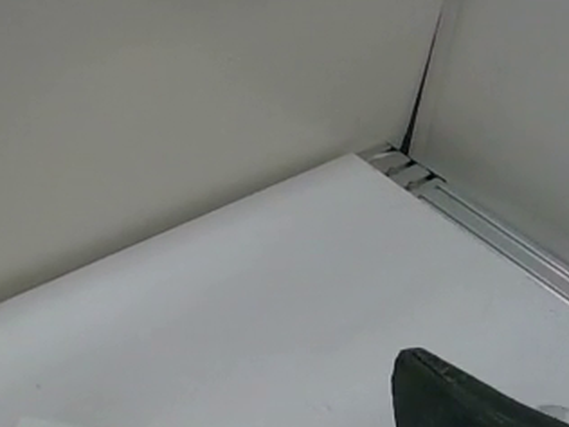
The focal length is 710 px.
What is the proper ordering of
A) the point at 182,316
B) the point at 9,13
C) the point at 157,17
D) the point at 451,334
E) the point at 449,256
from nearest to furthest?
the point at 9,13 → the point at 157,17 → the point at 182,316 → the point at 451,334 → the point at 449,256

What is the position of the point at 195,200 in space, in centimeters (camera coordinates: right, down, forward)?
(-8.6, -1.1, 66.9)

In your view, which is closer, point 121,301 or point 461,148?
point 121,301

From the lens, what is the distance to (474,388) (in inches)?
4.66

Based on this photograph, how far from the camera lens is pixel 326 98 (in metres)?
0.730

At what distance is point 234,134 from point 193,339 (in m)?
0.202

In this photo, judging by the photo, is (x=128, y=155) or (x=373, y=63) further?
(x=373, y=63)

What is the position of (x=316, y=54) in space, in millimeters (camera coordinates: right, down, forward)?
(27, -146, 678)

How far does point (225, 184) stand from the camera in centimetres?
69.0

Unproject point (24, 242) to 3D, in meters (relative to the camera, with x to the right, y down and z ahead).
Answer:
(-0.208, 0.023, 0.543)

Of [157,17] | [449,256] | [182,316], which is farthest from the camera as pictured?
[449,256]

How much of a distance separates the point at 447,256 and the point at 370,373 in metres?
0.177

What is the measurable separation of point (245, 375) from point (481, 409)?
445 millimetres

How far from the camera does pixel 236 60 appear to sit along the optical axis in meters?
0.604

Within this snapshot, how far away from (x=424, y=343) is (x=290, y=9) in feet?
0.991

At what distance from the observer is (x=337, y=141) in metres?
0.789

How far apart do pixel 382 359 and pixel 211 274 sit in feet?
0.533

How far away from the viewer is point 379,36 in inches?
28.89

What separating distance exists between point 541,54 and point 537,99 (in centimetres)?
4.5

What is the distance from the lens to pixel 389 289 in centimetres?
64.3

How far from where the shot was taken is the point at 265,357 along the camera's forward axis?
0.556m

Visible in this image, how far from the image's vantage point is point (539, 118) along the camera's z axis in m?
0.763

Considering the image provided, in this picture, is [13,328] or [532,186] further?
[532,186]
